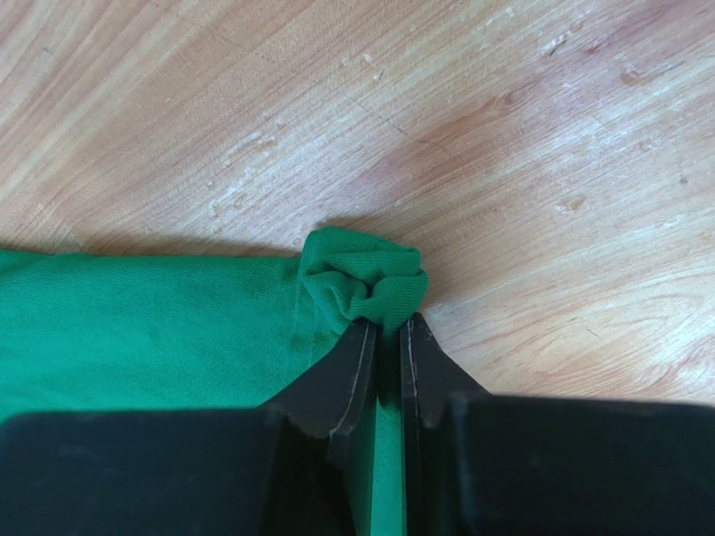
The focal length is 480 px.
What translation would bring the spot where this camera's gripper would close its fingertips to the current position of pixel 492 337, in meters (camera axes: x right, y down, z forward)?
(0.036, 0.006, 0.007)

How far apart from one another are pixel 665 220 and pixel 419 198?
68mm

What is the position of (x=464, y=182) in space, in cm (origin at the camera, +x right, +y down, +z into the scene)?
(3.0, -2.4, 13.3)

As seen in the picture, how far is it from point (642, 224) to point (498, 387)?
7.3 cm

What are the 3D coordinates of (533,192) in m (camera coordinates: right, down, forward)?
(0.049, -0.021, 0.130)

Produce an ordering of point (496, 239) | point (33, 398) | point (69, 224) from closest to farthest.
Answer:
1. point (496, 239)
2. point (69, 224)
3. point (33, 398)

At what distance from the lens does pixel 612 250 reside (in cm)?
13.3

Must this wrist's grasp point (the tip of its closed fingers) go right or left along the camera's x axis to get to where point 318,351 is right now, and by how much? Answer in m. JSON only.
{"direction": "left", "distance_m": 0.022}

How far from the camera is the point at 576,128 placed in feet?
0.393

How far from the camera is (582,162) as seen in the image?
123mm

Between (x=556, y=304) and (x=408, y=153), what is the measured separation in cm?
6.6

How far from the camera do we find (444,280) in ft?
0.490

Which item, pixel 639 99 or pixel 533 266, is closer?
pixel 639 99

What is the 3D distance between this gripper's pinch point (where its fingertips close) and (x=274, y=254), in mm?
42

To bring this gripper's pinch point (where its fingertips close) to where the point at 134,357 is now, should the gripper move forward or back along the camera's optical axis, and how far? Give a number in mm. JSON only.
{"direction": "forward", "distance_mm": 35}

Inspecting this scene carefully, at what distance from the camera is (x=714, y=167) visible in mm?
117

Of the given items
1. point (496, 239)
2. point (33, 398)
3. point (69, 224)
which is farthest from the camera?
point (33, 398)

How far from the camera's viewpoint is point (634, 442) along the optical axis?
0.101 feet

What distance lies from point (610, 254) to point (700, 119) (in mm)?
41

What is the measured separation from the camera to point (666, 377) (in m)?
0.151

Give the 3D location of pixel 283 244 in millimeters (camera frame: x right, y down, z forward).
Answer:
(-23, -8, 155)

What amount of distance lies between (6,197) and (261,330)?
97 mm

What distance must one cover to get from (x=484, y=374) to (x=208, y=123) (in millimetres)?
120

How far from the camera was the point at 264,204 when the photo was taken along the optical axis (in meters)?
0.149

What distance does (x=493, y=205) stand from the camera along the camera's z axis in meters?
0.134

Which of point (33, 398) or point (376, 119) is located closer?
point (376, 119)

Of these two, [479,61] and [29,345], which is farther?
[29,345]
